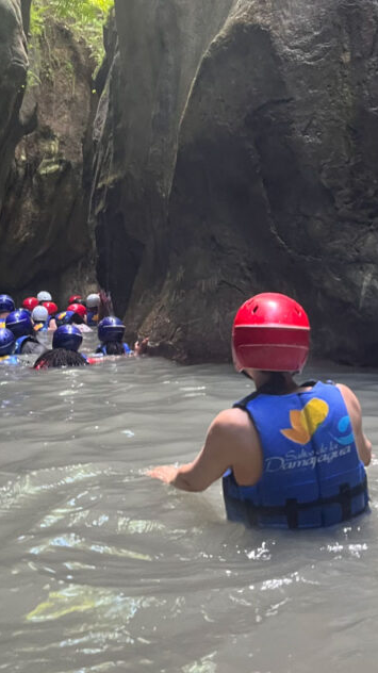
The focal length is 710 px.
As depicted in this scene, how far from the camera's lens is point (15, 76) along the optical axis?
272 inches

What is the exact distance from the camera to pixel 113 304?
1586cm

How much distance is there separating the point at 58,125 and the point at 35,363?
14.1 m

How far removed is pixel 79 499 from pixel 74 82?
69.0 ft

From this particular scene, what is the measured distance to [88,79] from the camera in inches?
892

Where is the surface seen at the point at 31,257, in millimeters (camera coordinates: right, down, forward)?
(-5003, -2526, 22305)

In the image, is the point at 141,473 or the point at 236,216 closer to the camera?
the point at 141,473

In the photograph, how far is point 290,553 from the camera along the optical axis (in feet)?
8.84

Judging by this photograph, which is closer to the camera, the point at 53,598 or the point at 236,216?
the point at 53,598

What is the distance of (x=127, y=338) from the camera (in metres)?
12.8

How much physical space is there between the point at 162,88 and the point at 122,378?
213 inches

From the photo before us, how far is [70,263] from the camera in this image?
79.7 ft

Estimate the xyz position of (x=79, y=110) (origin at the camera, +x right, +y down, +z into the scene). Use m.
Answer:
(-3.55, -7.31, 22.30)

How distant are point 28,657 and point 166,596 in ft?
1.67

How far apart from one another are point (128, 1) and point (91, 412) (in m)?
8.96

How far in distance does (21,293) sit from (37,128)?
5.43m

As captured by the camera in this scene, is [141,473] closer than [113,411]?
Yes

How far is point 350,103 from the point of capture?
7.43 metres

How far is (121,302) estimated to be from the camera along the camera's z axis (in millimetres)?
15145

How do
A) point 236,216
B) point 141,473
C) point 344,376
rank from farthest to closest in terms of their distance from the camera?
1. point 236,216
2. point 344,376
3. point 141,473

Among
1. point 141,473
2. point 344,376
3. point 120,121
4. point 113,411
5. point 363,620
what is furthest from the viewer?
point 120,121

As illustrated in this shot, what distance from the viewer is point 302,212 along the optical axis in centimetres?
807

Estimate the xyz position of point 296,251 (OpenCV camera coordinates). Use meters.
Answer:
(1.26, -1.00, 8.26)
